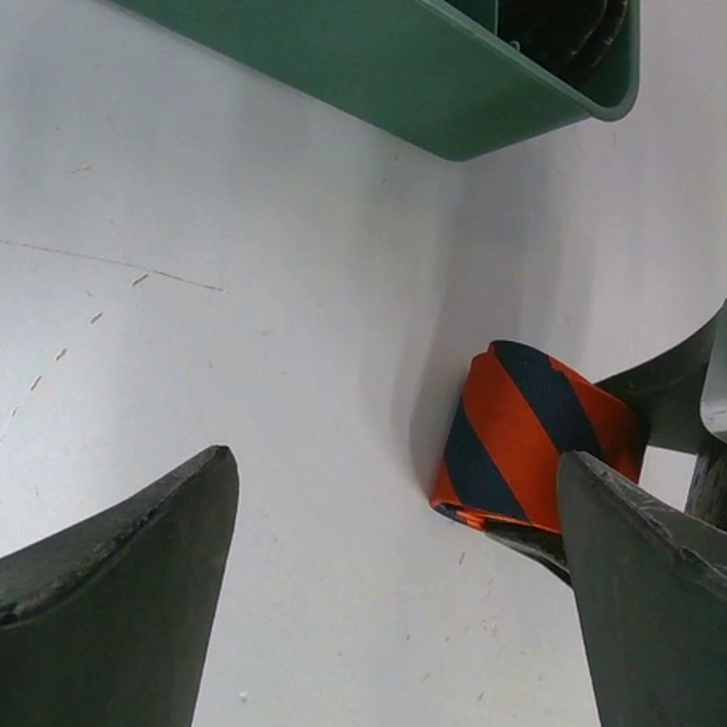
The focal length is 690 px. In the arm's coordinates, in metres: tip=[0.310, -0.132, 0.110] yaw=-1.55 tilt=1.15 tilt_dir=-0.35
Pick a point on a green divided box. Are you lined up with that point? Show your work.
Green divided box: pixel (405, 59)
Going straight down, the gripper lands at: (197, 469)
Gap right in the image ≈ 0.044 m
Gap up in the image ≈ 0.138 m
Image right, in the arm's axes = (cos(yaw), sin(yaw)) = (cos(-1.55), sin(-1.55)) = (0.021, -1.000)
Image up, in the arm's axes = (-sin(yaw), cos(yaw)) = (1.000, 0.021)
Move = gap right · image right + gap up · image up = 0.044 · (0.021, -1.000) + 0.138 · (1.000, 0.021) = (0.139, -0.041) m
Goal = tip + move = (0.310, -0.132) + (0.139, -0.041) = (0.449, -0.173) m
Distance to move = √(0.139² + (-0.041)²) = 0.145 m
Lined up (within 0.02 m)? 0.145 ≥ 0.02, so no
